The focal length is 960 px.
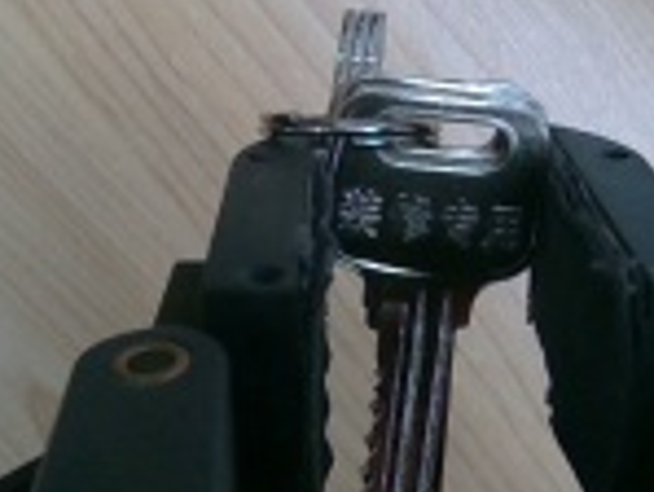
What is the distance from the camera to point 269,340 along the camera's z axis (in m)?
0.077

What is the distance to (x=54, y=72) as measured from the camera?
231 millimetres

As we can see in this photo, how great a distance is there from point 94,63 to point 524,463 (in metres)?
0.140

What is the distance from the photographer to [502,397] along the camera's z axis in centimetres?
22.8

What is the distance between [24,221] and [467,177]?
0.515ft

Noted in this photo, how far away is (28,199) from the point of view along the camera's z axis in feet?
0.761

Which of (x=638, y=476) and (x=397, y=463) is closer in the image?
(x=638, y=476)

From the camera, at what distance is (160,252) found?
23.1 cm

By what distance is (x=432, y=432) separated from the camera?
0.110 m

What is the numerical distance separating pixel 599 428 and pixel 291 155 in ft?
0.132

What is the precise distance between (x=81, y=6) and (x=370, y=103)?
5.70 inches

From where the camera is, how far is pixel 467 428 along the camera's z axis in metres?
0.229

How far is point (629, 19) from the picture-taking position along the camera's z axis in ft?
0.737

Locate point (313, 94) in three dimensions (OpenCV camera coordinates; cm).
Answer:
(-0.3, -3.7, 22.8)

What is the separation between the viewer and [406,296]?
0.107 metres

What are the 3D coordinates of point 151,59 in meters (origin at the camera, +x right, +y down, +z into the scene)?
(-0.043, -0.046, 0.230)

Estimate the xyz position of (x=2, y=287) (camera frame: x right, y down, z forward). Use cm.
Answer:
(-7.8, 1.0, 23.3)

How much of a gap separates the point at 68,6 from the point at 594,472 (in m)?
0.186

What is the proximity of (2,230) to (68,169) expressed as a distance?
22 millimetres
